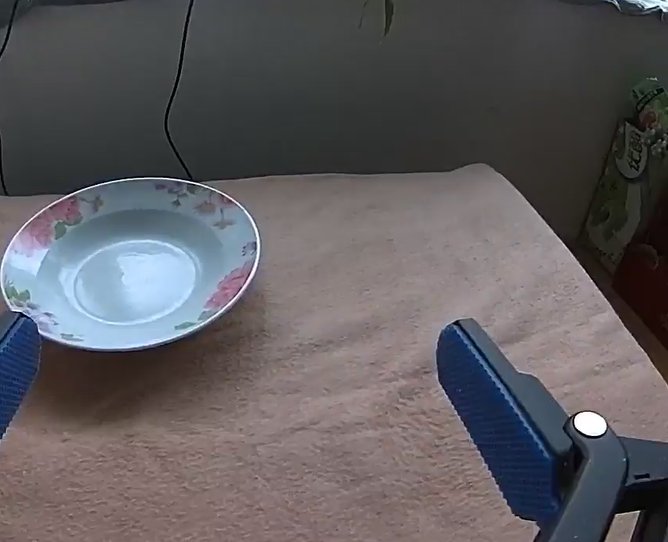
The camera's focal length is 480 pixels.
As for the point at (335, 422) and the point at (502, 61), the farther away is the point at (502, 61).
The point at (215, 419) appears at a camera distance of 0.246 m.
The depth of the point at (60, 67) is 0.437 m.
The z-distance from the camera to the point at (535, 130) is 0.660 m.
The camera's distance to the point at (171, 470) comes out to 0.216 m.
